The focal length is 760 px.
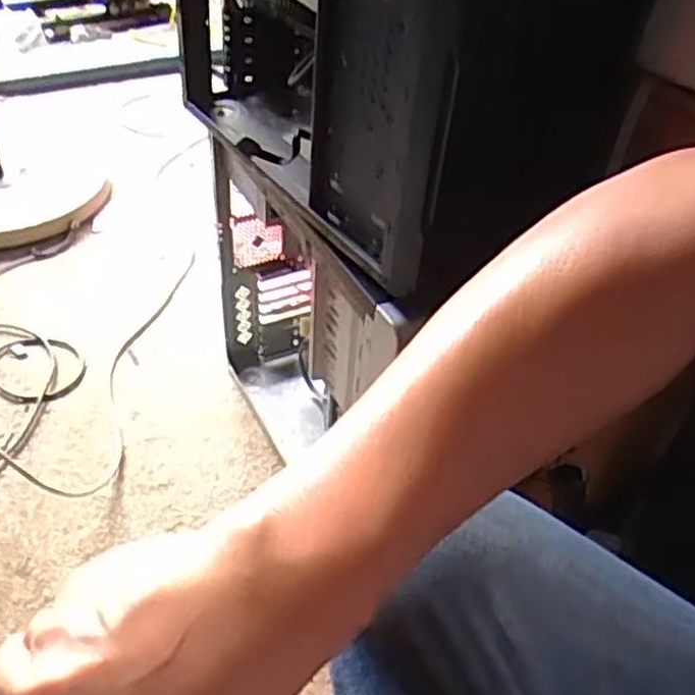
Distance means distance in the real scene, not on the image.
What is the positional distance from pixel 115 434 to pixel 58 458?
0.254 feet

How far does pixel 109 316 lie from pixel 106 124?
1.400ft

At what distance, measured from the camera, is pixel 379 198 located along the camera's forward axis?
59.6 centimetres

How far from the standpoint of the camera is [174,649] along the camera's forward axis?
0.23m

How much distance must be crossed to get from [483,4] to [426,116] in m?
0.07

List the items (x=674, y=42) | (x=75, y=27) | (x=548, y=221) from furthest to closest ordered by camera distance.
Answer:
(x=75, y=27)
(x=674, y=42)
(x=548, y=221)

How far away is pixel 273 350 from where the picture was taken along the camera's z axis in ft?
3.71

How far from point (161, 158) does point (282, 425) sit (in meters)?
0.65

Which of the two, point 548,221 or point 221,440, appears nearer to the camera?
point 548,221

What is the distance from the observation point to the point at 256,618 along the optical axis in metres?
0.24

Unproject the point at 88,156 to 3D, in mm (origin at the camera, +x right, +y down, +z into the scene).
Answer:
(-460, -334, 1357)

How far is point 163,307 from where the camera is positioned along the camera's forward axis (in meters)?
1.18

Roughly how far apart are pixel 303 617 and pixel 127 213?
1150mm

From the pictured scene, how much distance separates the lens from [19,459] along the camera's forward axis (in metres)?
0.95

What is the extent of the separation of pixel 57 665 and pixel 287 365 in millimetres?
889

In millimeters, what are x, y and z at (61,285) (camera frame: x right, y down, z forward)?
(-439, -92, 1163)

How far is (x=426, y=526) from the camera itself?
0.26 meters

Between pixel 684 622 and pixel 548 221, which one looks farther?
pixel 684 622

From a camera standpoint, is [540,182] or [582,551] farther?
[540,182]

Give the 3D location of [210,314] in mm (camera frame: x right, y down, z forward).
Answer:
(-208, -48, 1147)

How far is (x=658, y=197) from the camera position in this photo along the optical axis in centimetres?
29.1

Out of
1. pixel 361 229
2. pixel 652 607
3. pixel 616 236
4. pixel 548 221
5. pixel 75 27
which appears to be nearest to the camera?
pixel 616 236

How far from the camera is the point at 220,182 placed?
0.89m
